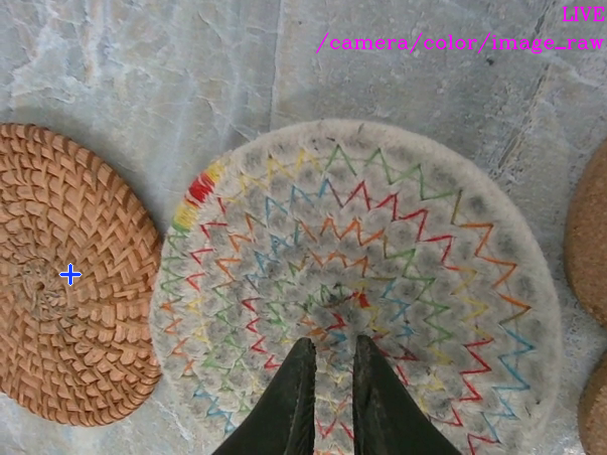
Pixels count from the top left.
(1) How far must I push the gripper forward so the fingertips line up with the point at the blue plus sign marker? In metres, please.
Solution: 0.034
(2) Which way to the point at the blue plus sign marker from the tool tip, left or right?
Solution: left
